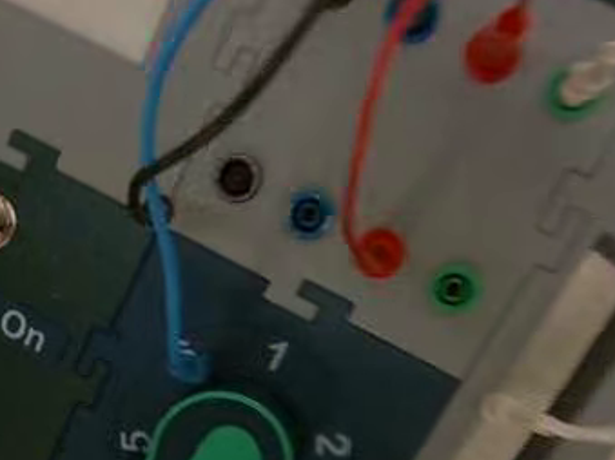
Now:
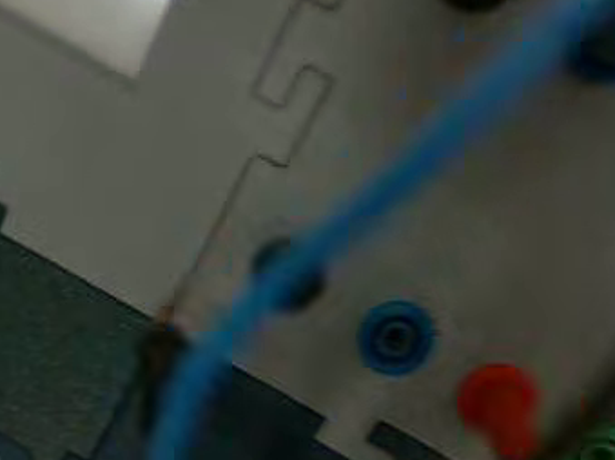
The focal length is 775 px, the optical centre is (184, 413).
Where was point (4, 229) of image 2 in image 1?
[58, 166]
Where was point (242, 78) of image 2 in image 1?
[204, 58]
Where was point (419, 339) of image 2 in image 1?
[324, 214]
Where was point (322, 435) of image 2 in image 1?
[268, 294]
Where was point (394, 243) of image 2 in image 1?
[303, 152]
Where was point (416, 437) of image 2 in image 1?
[330, 289]
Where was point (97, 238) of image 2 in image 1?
[116, 166]
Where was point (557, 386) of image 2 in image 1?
[418, 241]
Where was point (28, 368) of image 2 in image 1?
[68, 263]
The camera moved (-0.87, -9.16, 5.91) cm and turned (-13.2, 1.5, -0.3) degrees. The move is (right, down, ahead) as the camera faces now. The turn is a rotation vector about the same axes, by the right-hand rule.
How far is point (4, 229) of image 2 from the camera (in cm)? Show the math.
In image 1: (58, 166)
Lens distortion: small
Without the rotation = (58, 166) rotated by (13.2, -1.5, 0.3) degrees = (24, -53)
Shift in y = -53 - 229 = -282 px
Pixels from centre = -53 - 413 = -466 px
Depth = (focal length × move down - pixels from centre × move ahead) / shift = (775 × (-9.16) - (-466) × 5.91) / (-282) = (-7099 - (-2754.06)) / (-282) = -4344.94 / (-282) = 15.4 cm
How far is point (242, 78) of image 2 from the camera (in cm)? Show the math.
In image 1: (204, 58)
Lens distortion: small
Without the rotation = (204, 58) rotated by (13.2, -1.5, 0.3) degrees = (188, -188)
Shift in y = -188 - 78 = -266 px
Pixels from centre = -188 - 413 = -601 px
Depth = (focal length × move down - pixels from centre × move ahead) / shift = (775 × (-9.16) - (-601) × 5.91) / (-266) = (-7099 - (-3551.91)) / (-266) = -3547.09 / (-266) = 13.3 cm
